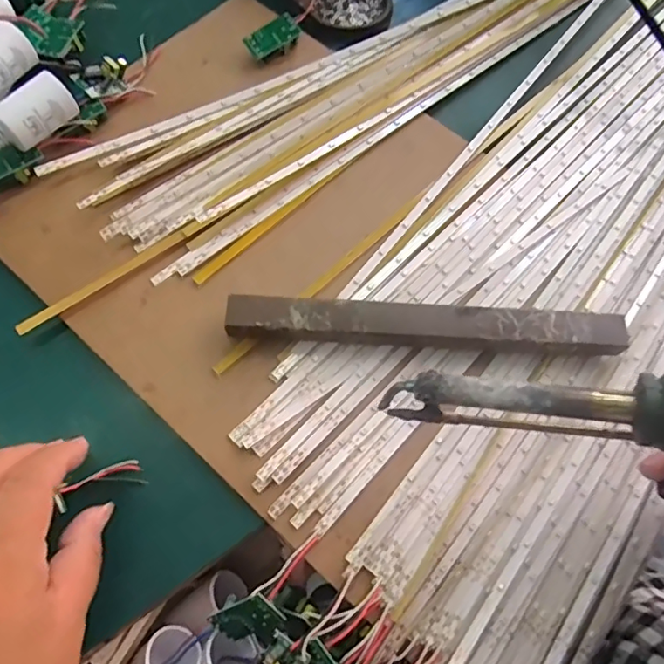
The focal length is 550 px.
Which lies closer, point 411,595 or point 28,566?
point 28,566

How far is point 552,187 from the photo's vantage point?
35.7 centimetres

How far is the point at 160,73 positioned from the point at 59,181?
10.6cm

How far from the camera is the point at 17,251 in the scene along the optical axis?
32.9cm

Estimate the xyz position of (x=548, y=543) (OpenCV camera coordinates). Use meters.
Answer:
(0.109, 0.107, 0.279)

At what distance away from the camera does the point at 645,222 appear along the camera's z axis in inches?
13.78

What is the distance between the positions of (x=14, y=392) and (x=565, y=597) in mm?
307

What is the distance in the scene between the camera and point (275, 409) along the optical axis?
0.295 meters

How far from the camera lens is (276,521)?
276 mm

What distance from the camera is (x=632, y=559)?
0.912 feet

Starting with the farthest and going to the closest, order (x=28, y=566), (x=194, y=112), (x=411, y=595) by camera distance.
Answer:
(x=194, y=112) > (x=411, y=595) > (x=28, y=566)

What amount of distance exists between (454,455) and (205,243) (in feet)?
0.619

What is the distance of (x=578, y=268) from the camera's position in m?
0.335

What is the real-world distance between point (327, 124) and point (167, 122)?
10.6cm

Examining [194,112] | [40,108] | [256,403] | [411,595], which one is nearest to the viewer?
[411,595]

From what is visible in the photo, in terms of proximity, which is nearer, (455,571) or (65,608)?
(65,608)

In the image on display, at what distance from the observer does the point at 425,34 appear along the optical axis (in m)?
0.403

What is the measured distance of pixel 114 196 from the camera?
0.342 m

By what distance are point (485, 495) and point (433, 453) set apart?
34 mm

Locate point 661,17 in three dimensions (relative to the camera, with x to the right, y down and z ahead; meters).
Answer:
(0.254, -0.242, 0.424)

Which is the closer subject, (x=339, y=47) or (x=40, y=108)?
(x=40, y=108)

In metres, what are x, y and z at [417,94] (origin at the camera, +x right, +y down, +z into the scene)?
(0.059, -0.164, 0.381)

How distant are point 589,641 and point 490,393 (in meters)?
0.145
